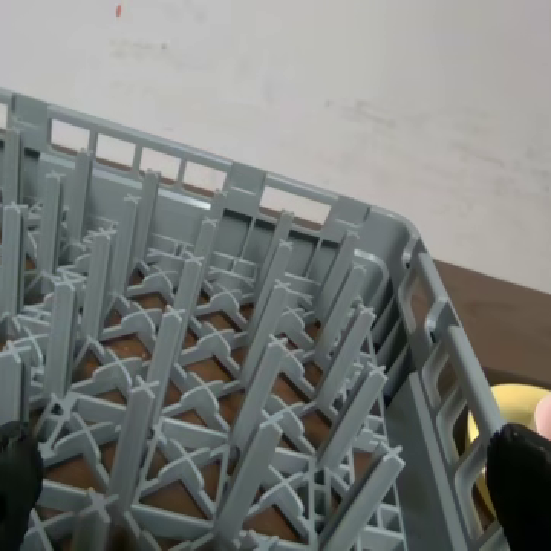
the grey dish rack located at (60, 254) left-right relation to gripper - left
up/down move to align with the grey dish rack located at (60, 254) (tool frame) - down 0.09m
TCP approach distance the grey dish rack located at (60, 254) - 0.30m
